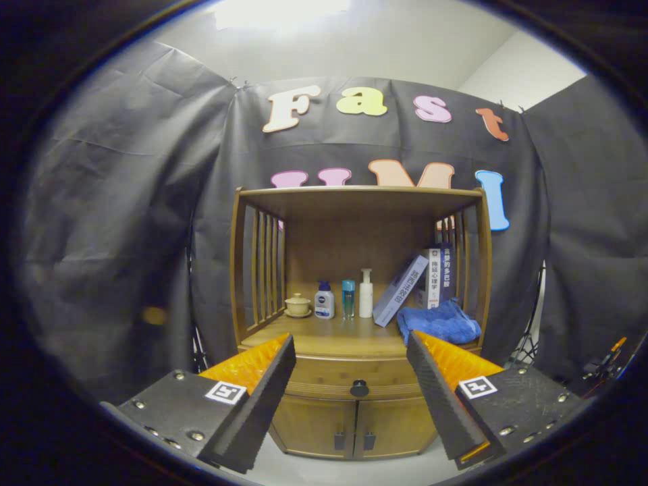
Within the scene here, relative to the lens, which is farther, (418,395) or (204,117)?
(204,117)

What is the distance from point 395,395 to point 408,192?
52.0 centimetres

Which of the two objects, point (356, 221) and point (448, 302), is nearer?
point (448, 302)

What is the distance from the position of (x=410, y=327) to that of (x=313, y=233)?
0.50 m

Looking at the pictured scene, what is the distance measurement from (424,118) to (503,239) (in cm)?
78.1

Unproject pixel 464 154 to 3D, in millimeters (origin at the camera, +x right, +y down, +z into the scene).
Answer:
(646, -500, 817)

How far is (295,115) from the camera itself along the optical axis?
36.43 inches

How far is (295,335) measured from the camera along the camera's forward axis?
53.1 cm

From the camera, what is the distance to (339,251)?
0.78 metres

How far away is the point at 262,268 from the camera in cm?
61.5

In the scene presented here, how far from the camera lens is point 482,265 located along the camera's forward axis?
38.7 centimetres

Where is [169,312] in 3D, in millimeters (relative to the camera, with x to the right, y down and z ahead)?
(-636, 302, 684)

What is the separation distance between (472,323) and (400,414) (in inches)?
11.96

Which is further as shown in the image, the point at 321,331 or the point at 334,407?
the point at 321,331

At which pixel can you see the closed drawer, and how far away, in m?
(353, 379), 0.374 m

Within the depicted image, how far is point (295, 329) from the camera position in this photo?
577mm

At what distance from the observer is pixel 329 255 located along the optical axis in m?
0.78

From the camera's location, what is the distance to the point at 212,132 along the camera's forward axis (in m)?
0.84
